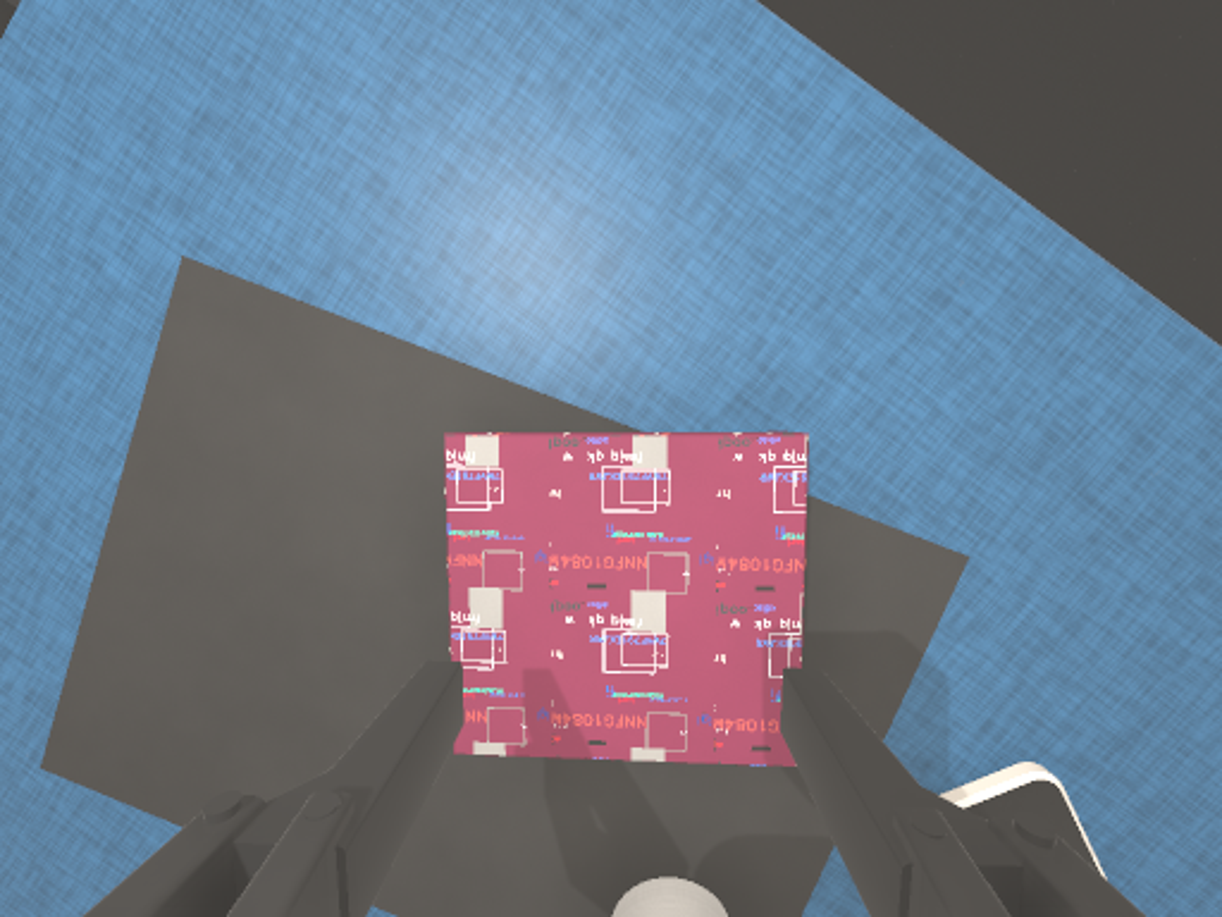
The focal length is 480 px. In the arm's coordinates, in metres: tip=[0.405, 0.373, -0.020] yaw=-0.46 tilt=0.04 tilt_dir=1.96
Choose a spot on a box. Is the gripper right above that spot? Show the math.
Box: at (626, 593)
Going straight down, the gripper lands at: (625, 616)
Gap right in the image ≈ 0.000 m
Gap up in the image ≈ 0.009 m
Image right, in the arm's axes = (cos(yaw), sin(yaw)) = (cos(-0.46), sin(-0.46)) = (0.896, -0.444)
Image up, in the arm's axes = (-sin(yaw), cos(yaw)) = (0.444, 0.896)
Move = gap right · image right + gap up · image up = 0.000 · (0.896, -0.444) + 0.009 · (0.444, 0.896) = (0.004, 0.008) m
Target = tip + move = (0.405, 0.373) + (0.004, 0.008) = (0.409, 0.381) m
Distance to move = √(0.004² + 0.008²) = 0.009 m
Lined up (within 0.02 m)? 0.009 < 0.02, so yes
